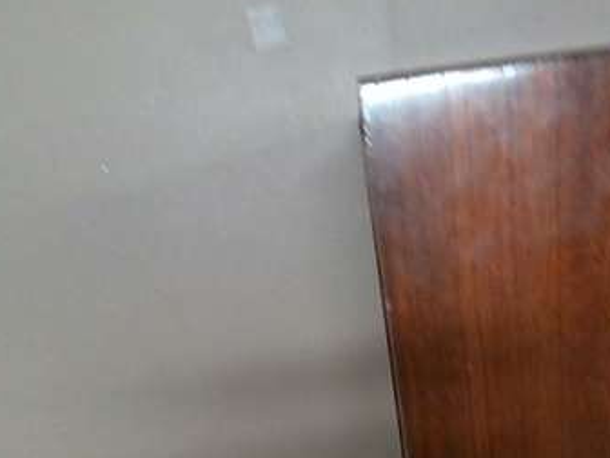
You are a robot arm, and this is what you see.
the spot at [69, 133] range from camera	0.57 m
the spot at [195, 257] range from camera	0.57 m
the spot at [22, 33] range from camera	0.57 m
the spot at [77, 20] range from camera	0.56 m
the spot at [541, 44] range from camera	0.55 m
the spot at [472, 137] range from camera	0.35 m
